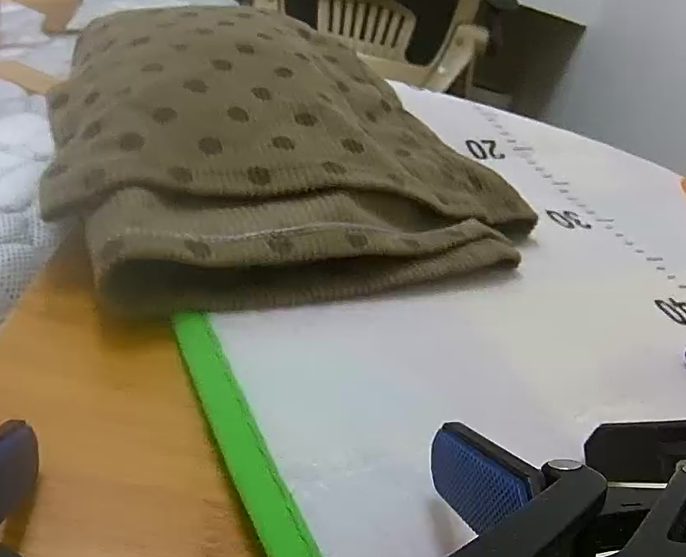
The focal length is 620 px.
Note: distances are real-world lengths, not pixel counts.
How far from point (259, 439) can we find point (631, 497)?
103mm

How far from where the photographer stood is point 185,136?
23.6cm

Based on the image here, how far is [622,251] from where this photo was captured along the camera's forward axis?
357 millimetres

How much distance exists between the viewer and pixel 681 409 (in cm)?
22.8

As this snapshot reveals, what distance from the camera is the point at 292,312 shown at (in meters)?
0.223

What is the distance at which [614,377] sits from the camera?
23.8cm

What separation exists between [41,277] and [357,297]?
0.398 ft

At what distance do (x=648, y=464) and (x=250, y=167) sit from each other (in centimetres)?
17.9

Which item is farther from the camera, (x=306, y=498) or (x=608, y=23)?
(x=608, y=23)

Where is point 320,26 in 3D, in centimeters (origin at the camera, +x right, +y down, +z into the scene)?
(-3.2, -50.3, 117.4)

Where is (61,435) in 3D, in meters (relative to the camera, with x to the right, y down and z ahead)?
(-0.076, 0.044, 0.154)

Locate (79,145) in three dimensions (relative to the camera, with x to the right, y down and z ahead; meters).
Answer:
(-0.102, -0.053, 0.224)

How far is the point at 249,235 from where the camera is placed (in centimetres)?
21.8

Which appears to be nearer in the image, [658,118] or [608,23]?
[658,118]

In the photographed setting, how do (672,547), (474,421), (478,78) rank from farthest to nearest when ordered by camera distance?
(478,78) → (474,421) → (672,547)

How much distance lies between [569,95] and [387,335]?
5.469 ft

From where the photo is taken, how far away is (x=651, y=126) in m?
1.253

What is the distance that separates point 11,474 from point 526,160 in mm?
422

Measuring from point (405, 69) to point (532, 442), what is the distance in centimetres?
109.6

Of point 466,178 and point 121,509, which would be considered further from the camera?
point 466,178

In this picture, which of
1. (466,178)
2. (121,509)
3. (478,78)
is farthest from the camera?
(478,78)

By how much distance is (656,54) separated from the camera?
4.062ft

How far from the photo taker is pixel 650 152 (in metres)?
1.256
